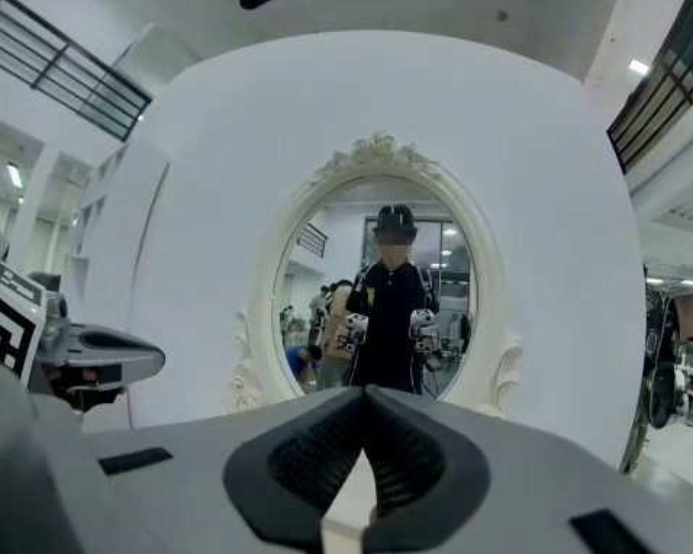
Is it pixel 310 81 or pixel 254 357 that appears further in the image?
pixel 310 81

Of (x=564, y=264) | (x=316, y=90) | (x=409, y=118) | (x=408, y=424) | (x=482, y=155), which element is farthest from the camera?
(x=316, y=90)

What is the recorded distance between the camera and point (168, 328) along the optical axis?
668mm

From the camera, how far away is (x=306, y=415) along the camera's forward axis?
3.07 inches

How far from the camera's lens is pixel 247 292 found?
0.544 m

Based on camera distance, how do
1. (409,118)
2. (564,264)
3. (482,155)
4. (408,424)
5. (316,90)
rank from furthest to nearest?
(316,90), (409,118), (482,155), (564,264), (408,424)

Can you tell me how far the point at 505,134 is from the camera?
1.345 feet

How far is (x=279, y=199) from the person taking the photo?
563 mm

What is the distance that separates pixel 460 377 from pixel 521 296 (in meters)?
0.196

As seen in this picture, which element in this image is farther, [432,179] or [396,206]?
[396,206]

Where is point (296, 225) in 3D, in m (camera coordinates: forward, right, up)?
(0.532, -0.124, 0.127)

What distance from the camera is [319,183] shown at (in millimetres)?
506

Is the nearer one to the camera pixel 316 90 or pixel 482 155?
pixel 482 155

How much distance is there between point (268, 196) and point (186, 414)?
743 mm

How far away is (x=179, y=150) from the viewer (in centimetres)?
92.6

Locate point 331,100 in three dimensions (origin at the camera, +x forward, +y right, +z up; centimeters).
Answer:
(58.6, -5.7, 55.6)

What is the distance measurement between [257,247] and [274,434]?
55.6cm

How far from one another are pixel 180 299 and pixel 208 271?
17.4 centimetres

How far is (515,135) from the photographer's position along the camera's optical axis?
402 mm

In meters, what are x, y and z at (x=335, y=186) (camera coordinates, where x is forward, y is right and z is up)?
(0.512, -0.028, 0.220)

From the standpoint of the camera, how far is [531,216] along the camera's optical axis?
0.366 m

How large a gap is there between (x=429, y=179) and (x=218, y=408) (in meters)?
0.791

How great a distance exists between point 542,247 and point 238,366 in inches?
29.56
